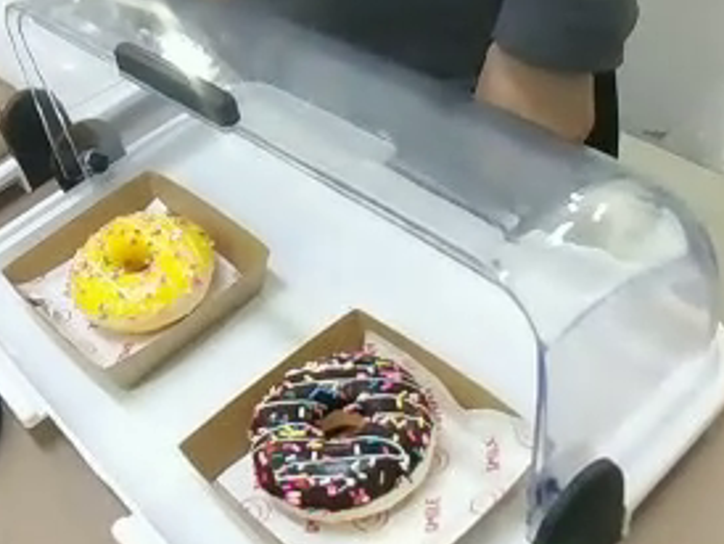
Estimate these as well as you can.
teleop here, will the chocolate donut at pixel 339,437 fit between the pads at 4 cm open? no
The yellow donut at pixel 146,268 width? about 8.9 cm
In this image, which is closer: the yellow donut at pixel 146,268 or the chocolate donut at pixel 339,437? the chocolate donut
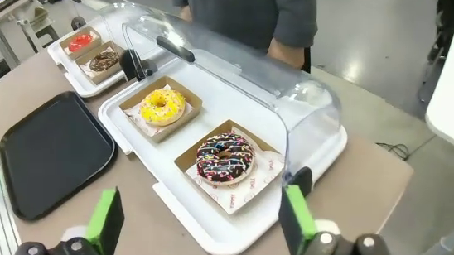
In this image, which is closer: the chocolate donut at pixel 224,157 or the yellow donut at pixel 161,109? the chocolate donut
